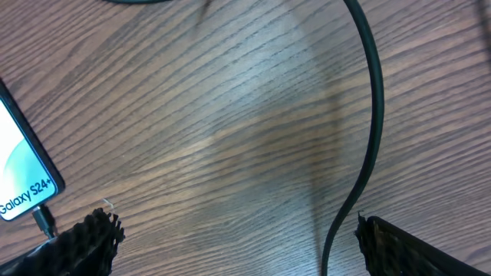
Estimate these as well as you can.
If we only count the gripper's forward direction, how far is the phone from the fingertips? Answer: 0.12 m
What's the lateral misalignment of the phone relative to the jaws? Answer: 0.20 m to the left
